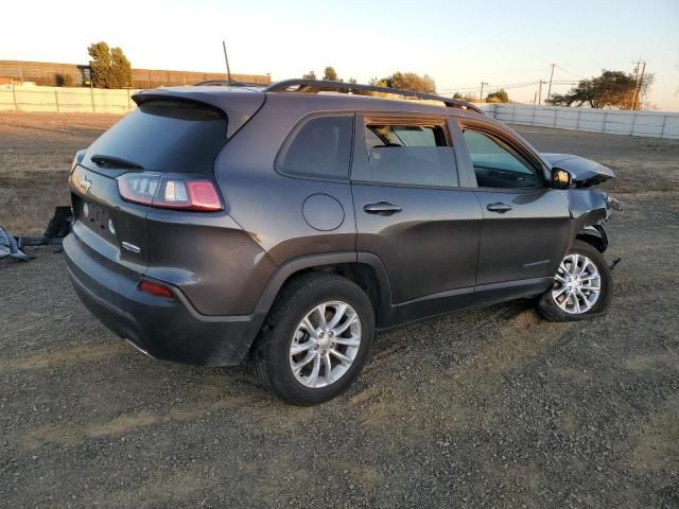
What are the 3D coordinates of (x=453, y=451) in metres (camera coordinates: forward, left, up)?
(2.88, -0.60, -1.03)

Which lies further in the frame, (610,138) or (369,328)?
(610,138)

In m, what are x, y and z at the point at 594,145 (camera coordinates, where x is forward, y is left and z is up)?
(29.30, -13.63, 5.81)

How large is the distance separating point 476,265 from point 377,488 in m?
1.78

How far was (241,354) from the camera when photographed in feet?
9.62

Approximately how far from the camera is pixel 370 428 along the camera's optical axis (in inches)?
120

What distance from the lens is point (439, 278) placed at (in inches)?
143

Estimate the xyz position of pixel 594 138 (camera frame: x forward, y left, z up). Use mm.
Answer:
(37500, -17447, 7944)

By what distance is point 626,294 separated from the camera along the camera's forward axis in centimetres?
529

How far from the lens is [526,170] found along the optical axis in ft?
13.9

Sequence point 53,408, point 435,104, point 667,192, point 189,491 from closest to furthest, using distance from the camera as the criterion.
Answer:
1. point 189,491
2. point 53,408
3. point 435,104
4. point 667,192

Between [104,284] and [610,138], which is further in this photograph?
[610,138]

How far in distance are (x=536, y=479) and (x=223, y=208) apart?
2023 millimetres

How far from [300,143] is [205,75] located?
7304cm

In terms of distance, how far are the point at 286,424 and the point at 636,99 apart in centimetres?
8127

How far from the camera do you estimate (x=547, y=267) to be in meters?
4.33

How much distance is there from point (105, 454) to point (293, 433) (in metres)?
0.95

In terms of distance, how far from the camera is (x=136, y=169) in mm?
2852

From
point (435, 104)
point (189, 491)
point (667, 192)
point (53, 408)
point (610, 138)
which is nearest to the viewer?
point (189, 491)

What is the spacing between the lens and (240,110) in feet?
9.33

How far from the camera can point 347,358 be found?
10.7ft

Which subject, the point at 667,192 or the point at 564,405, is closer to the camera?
the point at 564,405

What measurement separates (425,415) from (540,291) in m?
1.74
